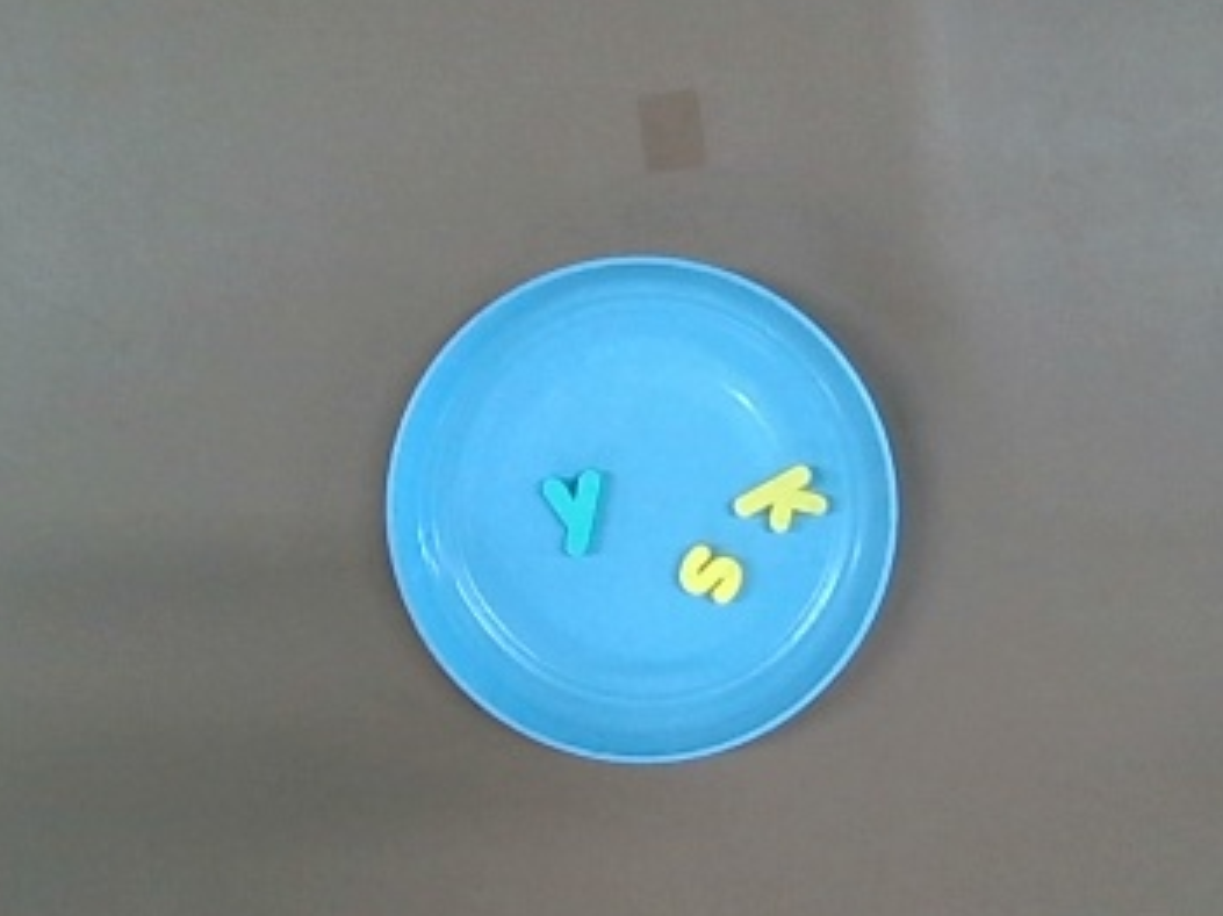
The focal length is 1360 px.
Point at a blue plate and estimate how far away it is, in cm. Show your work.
Position in the image: (632, 576)
Edge pixels: (388, 510), (897, 510)
Apparent size = 897 − 388 = 509 px
True size ≈ 19.6 cm
Distance from the camera = focal length × true size / apparent size = 1360 × 19.6 / 509 = 52.4 cm
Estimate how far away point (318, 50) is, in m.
0.524
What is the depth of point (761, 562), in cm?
54.0
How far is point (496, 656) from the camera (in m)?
0.537
